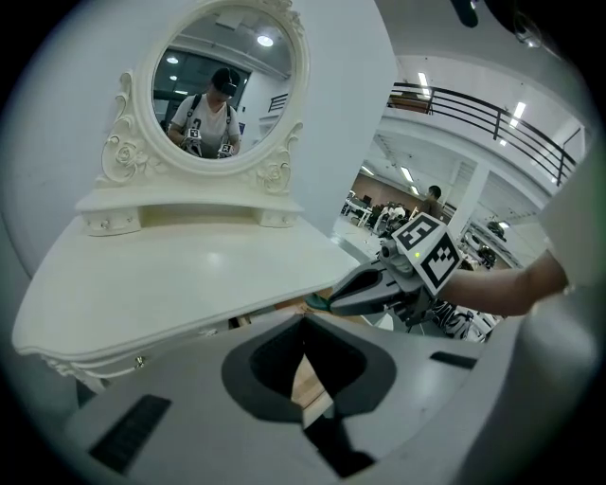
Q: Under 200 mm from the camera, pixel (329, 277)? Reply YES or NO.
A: NO
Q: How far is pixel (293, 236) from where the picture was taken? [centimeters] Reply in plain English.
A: The distance from the camera to pixel (293, 236) is 55.0 cm.
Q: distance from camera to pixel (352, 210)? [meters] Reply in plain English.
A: From the lens, pixel (352, 210) is about 5.197 m away.
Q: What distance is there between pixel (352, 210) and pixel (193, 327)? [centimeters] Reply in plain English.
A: Pixel (352, 210) and pixel (193, 327) are 562.9 cm apart.
